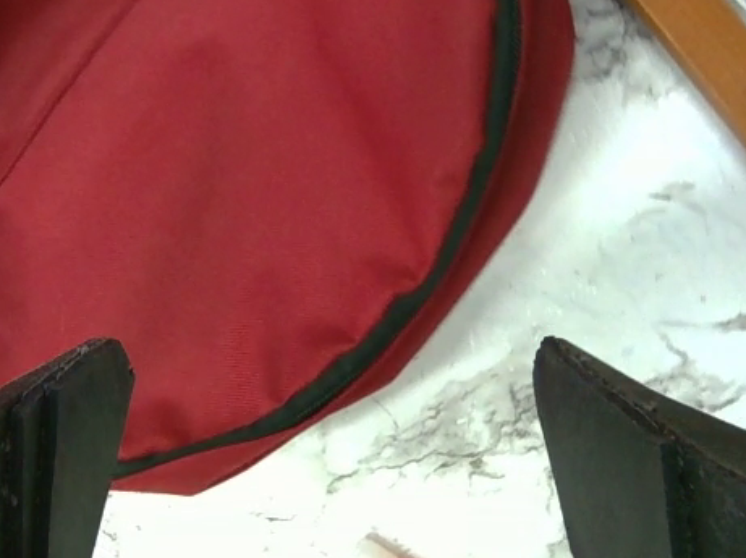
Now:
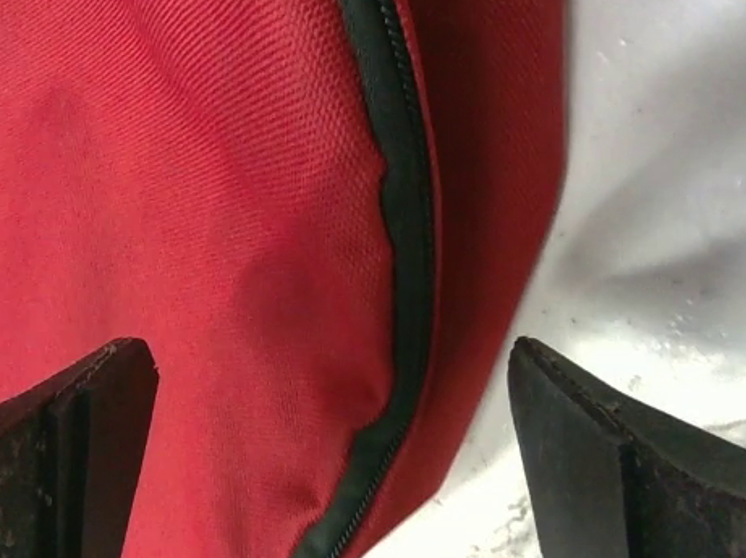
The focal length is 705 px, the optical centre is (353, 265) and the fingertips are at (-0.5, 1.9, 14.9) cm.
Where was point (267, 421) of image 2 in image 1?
[316, 281]
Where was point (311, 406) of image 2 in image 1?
[364, 278]
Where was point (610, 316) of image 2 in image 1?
[534, 287]
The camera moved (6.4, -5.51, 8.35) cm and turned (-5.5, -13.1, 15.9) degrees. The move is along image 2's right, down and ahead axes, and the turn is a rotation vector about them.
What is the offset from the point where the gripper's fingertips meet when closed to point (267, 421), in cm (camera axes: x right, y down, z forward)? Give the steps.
In image 1: (316, 281)
Lens distortion: small
Without the rotation = (316, 281) rotated by (5.5, 13.1, -15.9) degrees = (473, 201)
Shift in y = 201 - 421 = -220 px
Pixels from centre = 201 - 265 = -64 px
Depth = (focal length * move down - pixels from centre * move ahead) / shift = (705 * (-5.51) - (-64) * 8.35) / (-220) = (-3884.55 - (-534.4)) / (-220) = -3350.15 / (-220) = 15.2 cm
Right of the camera = (x - centre x) * depth / focal length = (267 - 353) * 15.2 / 705 = -1.9 cm
Down from the camera = (y - centre y) * depth / focal length = (421 - 265) * 15.2 / 705 = 3.4 cm
From the fingertips = (right, down, depth) - fingertips = (-1.9, 3.4, 15.2) - (-0.5, 1.9, 14.9) = (-1.4, 1.5, 0.3) cm
Between the fingers? maybe
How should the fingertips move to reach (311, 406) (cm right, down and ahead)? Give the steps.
In image 1: (364, 278)
Lens distortion: small
Without the rotation = (364, 278) rotated by (5.5, 13.1, -15.9) degrees = (521, 184)
Shift in y = 184 - 406 = -222 px
Pixels from centre = 184 - 265 = -81 px
Depth = (focal length * move down - pixels from centre * move ahead) / shift = (705 * (-5.51) - (-81) * 8.35) / (-222) = (-3884.55 - (-676.35)) / (-222) = -3208.2 / (-222) = 14.5 cm
Right of the camera = (x - centre x) * depth / focal length = (311 - 353) * 14.5 / 705 = -0.9 cm
Down from the camera = (y - centre y) * depth / focal length = (406 - 265) * 14.5 / 705 = 2.9 cm
From the fingertips = (right, down, depth) - fingertips = (-0.9, 2.9, 14.5) - (-0.5, 1.9, 14.9) = (-0.4, 1.0, -0.4) cm
Between the fingers? yes
